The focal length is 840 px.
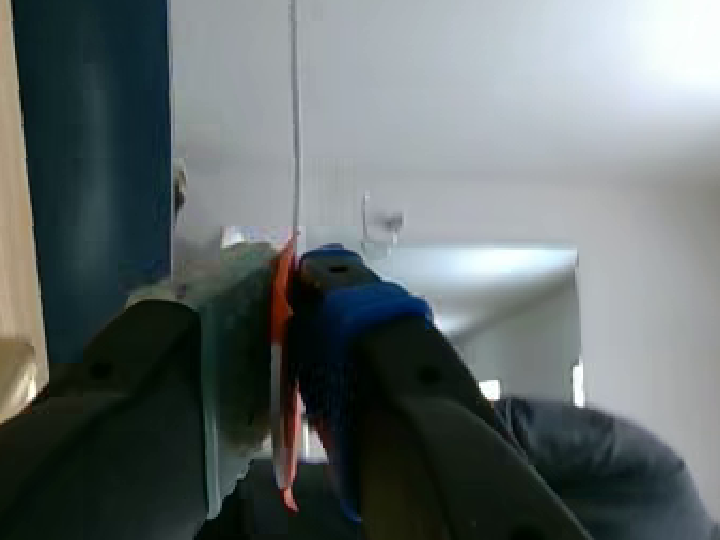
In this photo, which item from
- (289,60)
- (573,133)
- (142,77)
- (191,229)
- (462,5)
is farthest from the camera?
(191,229)

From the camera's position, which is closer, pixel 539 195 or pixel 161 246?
pixel 161 246

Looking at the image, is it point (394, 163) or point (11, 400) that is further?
point (394, 163)

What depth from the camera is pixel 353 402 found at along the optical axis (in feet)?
0.332

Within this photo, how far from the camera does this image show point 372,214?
105.66 inches

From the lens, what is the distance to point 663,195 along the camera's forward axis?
2732 mm

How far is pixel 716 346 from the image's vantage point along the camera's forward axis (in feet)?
8.693

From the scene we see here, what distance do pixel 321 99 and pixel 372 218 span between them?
0.609 m

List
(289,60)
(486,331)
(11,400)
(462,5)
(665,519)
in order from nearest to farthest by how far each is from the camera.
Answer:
(11,400) < (665,519) < (462,5) < (289,60) < (486,331)

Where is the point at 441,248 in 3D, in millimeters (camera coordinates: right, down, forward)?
(258, -69, 2667)

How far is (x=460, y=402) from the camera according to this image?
86 millimetres

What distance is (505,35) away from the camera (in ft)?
6.038

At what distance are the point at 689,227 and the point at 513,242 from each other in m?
0.586

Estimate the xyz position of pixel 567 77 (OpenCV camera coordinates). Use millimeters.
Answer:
(503, -468, 2018)

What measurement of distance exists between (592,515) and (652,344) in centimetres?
184.2

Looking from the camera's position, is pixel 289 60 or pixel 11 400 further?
pixel 289 60

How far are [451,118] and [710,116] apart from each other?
2.274ft

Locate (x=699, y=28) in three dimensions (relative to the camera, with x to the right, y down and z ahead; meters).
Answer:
(0.739, -0.526, 1.794)

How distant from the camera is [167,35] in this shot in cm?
58.3

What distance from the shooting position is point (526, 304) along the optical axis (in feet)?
9.891

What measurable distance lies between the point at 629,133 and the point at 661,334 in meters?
0.702

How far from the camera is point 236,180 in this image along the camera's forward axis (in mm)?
2673

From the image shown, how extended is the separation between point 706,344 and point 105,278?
7.992 ft
